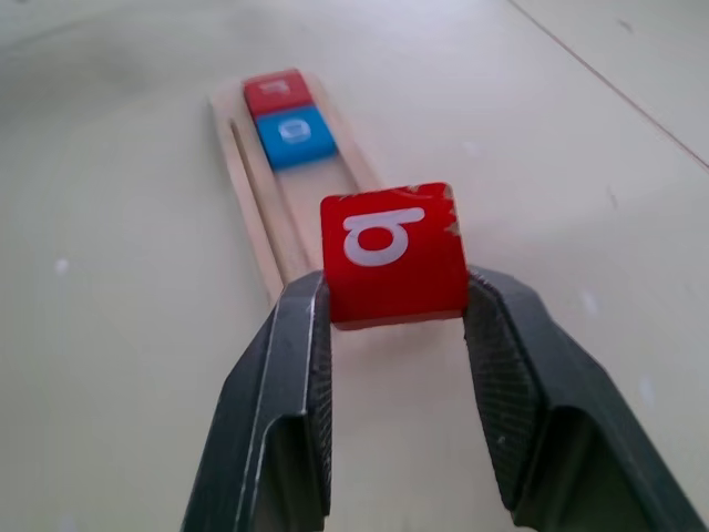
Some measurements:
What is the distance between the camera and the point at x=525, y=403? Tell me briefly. Close to 6.1 cm.
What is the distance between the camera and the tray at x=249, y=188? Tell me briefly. Close to 20.3 cm.
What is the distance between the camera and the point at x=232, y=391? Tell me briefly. Close to 6.3 cm.
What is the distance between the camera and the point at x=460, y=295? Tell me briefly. Close to 9.2 cm.
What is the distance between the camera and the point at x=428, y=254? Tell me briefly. Close to 9.6 cm.
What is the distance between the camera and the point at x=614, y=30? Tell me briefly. Close to 26.6 cm.
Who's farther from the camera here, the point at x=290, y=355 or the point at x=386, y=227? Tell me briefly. My answer is the point at x=386, y=227.
